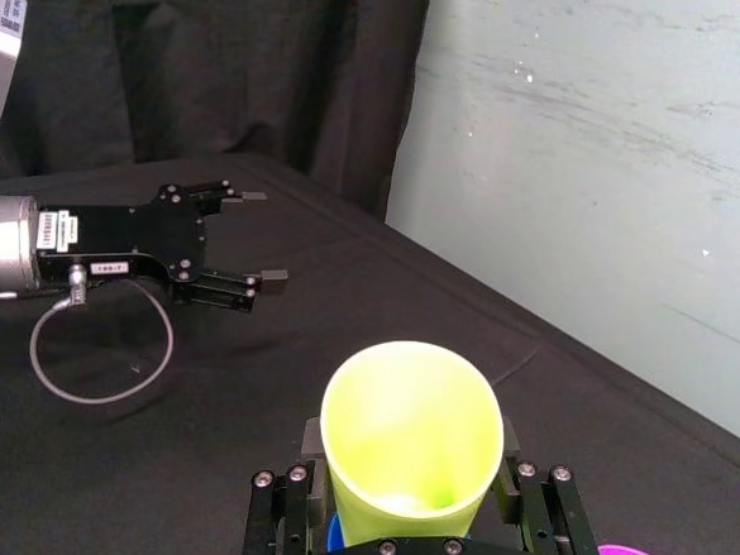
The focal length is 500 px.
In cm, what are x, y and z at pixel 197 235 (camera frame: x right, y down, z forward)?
(-11.5, -2.8, 33.4)

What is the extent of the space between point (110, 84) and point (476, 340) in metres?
0.582

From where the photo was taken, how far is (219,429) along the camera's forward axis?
1.153 ft

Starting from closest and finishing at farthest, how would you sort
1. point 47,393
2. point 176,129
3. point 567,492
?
point 567,492 → point 47,393 → point 176,129

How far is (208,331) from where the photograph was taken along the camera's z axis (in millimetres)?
436

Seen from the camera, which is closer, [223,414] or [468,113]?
[223,414]

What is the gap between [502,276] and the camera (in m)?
0.873

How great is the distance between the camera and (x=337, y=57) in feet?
2.664

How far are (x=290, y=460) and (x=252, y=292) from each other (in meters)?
0.117

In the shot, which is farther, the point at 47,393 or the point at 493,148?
the point at 493,148

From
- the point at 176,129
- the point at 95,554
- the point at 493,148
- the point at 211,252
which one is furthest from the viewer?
the point at 493,148

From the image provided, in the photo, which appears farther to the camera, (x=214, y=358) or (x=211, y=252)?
(x=211, y=252)

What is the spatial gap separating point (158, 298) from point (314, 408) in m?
0.195

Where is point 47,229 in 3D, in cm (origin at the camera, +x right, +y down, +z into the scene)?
(-19.4, -2.9, 29.9)

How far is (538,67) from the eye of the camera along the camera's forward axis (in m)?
0.728

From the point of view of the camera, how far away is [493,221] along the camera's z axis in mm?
858

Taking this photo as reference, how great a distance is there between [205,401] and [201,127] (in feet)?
1.765

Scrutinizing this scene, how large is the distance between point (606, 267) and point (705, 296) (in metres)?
0.131

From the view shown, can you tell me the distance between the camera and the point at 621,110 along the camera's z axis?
65.3 centimetres

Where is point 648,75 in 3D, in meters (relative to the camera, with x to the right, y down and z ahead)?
(0.352, -0.256, 0.620)

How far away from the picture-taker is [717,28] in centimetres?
55.4

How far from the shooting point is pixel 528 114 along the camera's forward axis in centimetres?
75.9

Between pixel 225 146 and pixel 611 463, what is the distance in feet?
2.294
